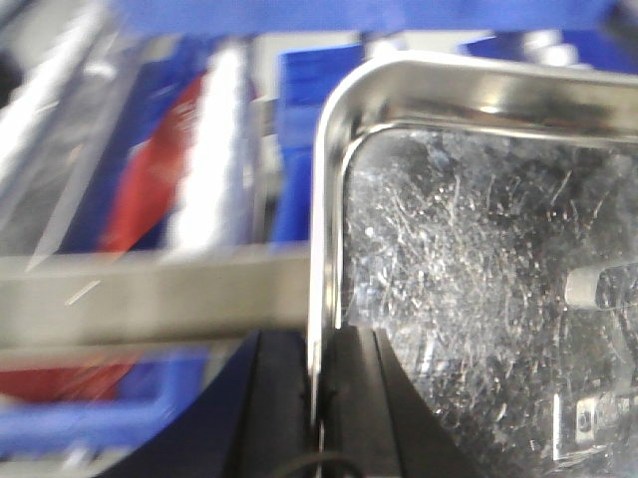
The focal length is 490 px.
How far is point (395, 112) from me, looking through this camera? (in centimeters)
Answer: 15.4 cm
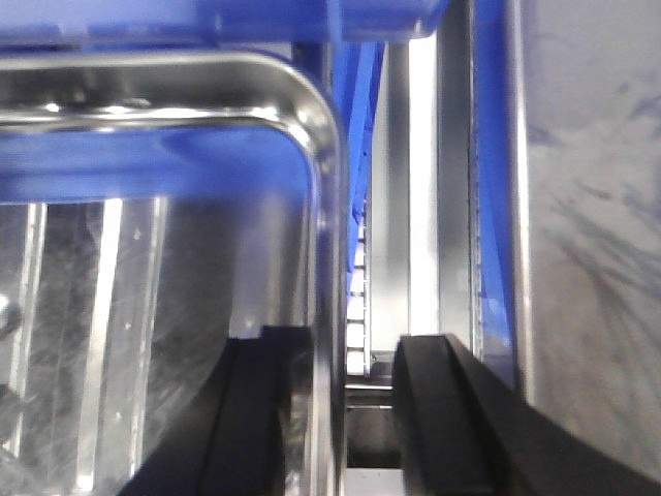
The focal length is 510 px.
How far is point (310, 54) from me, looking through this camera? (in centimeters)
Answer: 16.3 cm
